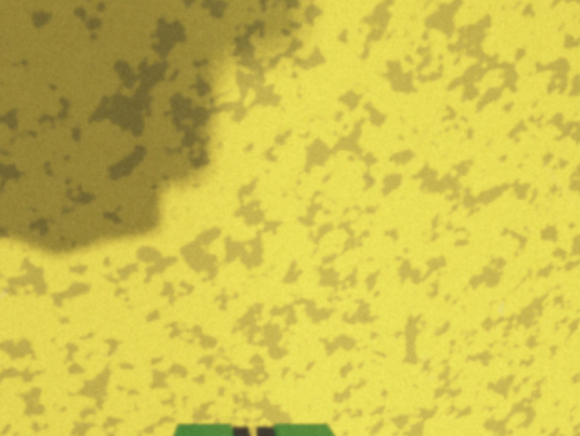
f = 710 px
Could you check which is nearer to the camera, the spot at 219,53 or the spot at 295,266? the spot at 219,53
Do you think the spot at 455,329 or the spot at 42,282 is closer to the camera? the spot at 42,282
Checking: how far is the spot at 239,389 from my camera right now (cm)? 14.4 cm
